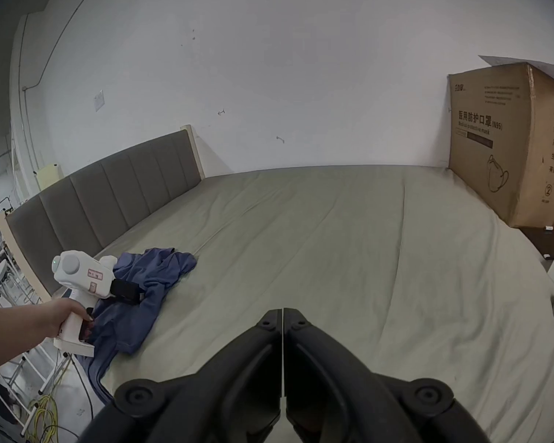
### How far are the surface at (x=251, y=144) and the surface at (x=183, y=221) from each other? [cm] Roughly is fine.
about 64cm

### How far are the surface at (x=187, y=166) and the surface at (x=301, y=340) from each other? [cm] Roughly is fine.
about 131cm

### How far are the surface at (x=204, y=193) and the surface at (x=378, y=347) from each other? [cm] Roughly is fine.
about 100cm

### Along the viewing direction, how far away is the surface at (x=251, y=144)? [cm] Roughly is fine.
about 116cm

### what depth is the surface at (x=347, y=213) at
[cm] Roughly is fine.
about 58cm

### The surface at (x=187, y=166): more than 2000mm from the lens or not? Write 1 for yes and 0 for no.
0

